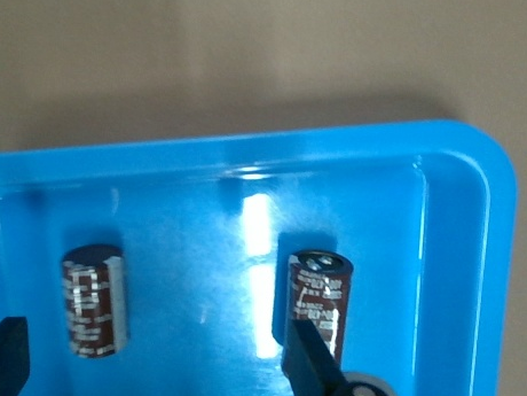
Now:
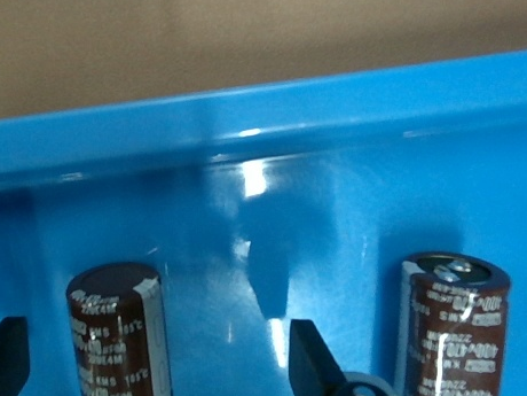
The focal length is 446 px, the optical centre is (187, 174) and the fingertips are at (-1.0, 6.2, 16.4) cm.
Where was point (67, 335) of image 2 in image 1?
[59, 289]
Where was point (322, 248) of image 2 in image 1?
[239, 243]
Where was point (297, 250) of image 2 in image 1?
[222, 244]
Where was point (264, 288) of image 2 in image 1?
[196, 267]
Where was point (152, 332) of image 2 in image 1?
[114, 290]
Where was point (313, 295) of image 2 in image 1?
[230, 275]
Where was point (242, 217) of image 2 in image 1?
[185, 219]
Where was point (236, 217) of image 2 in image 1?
[181, 219]
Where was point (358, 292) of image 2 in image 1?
[262, 274]
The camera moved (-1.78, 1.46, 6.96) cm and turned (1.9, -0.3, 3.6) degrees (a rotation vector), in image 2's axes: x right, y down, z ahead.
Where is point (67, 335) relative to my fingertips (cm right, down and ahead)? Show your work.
Match in image 1: (59, 289)
Lens distortion: small, but the point shifts too little to triangulate reliably
Depth ~ 16.1 cm
Right of the camera = (x - centre x) * depth / focal length = (67 - 187) * 16.1 / 446 = -4.3 cm
Down from the camera = (y - centre y) * depth / focal length = (335 - 174) * 16.1 / 446 = 5.8 cm
Offset = (right, down, depth) - fingertips = (-4.3, 5.8, 16.1) - (-1.0, 6.2, 16.4) = (-3.3, -0.4, -0.3) cm
Between the fingers? maybe
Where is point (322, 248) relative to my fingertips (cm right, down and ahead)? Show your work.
Match in image 1: (239, 243)
Lens distortion: small
With the camera's turn undone = (239, 243) rotated by (-1.9, 0.3, -3.6) degrees = (246, 255)
Parallax in x = 246 - 322 = -76 px
Pixels from centre = 246 - 187 = 59 px
Depth = (focal length * move right - pixels from centre * move ahead) / parallax = (446 * (-1.78) - 59 * 6.96) / (-76) = (-793.88 - 410.64) / (-76) = -1204.52 / (-76) = 15.8 cm
Right of the camera = (x - centre x) * depth / focal length = (322 - 187) * 15.8 / 446 = 4.8 cm
Down from the camera = (y - centre y) * depth / focal length = (248 - 174) * 15.8 / 446 = 2.6 cm
Offset = (right, down, depth) - fingertips = (4.8, 2.6, 15.8) - (-1.0, 6.2, 16.4) = (5.8, -3.6, -0.6) cm
Between the fingers? no
